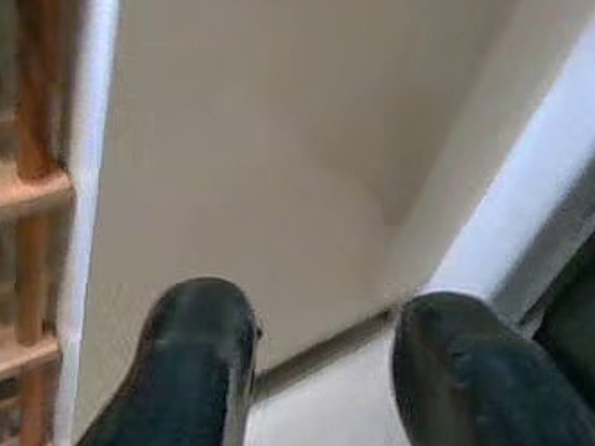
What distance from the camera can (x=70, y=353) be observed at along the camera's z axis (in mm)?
574

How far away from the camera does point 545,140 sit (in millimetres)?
806

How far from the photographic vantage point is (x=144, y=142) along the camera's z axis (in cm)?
44.4

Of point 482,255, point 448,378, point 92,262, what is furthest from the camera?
point 482,255

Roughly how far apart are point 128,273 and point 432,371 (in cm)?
46.9

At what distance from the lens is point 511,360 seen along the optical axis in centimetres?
7.4

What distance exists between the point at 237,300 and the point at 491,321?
32 mm

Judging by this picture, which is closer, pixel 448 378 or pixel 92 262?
pixel 448 378

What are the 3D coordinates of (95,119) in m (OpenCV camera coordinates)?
(-0.116, -0.059, 0.414)

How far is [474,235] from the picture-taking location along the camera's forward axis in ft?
2.927

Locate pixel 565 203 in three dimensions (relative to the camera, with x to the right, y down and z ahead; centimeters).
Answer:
(29.9, -2.2, 82.5)

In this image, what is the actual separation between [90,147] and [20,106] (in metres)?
0.048

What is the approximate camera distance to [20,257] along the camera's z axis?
507 mm

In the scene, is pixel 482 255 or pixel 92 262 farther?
pixel 482 255

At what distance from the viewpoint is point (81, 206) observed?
46.5 centimetres

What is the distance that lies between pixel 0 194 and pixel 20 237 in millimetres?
52

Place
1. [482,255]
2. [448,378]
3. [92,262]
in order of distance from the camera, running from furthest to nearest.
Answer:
[482,255]
[92,262]
[448,378]

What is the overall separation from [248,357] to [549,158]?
2.551 feet

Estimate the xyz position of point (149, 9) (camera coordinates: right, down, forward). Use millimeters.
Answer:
(-77, -110, 377)

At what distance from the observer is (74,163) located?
0.447 meters

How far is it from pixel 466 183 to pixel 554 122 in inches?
4.43

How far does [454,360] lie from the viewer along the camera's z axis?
0.076 meters
